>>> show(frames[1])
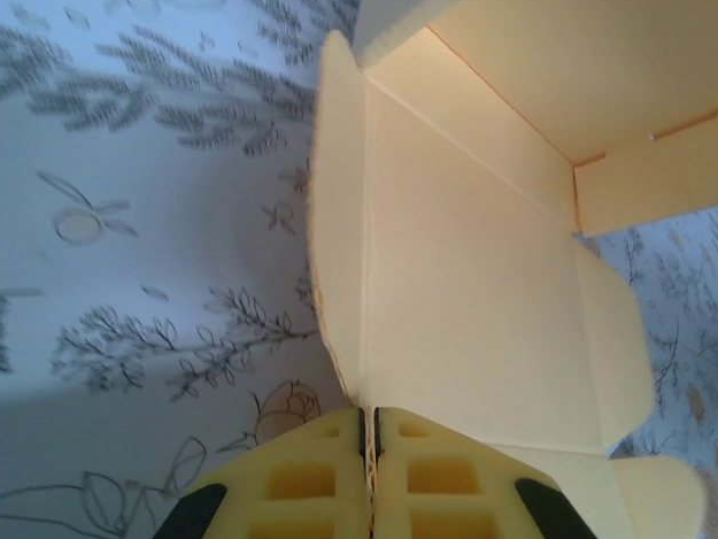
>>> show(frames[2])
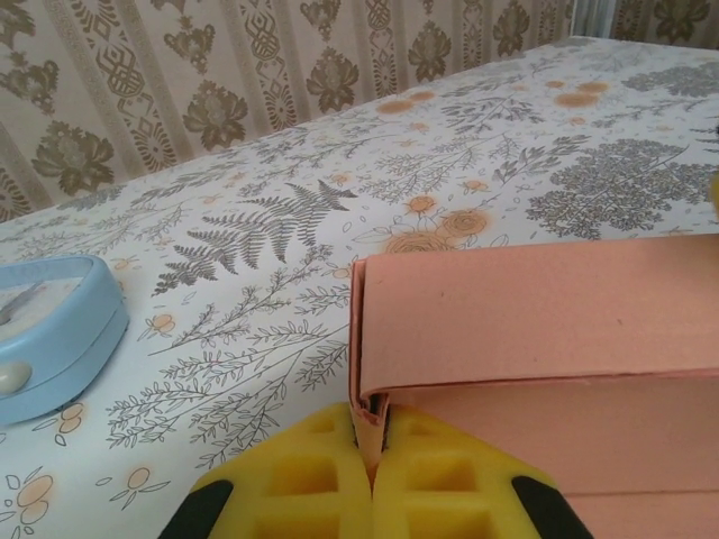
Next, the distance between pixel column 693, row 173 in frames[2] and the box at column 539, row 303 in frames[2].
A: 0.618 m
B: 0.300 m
B
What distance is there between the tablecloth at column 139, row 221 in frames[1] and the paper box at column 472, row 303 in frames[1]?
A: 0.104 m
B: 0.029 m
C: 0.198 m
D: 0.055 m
A
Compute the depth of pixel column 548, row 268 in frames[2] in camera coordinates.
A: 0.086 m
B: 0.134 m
A
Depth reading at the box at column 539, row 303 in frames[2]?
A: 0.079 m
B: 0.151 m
A
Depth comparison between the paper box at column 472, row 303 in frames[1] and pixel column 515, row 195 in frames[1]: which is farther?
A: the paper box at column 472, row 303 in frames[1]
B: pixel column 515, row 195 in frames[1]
B
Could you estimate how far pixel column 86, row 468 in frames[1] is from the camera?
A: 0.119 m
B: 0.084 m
B
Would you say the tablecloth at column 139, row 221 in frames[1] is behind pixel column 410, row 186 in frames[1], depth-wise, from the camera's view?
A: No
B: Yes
A
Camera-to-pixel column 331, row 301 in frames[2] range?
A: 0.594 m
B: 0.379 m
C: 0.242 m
C
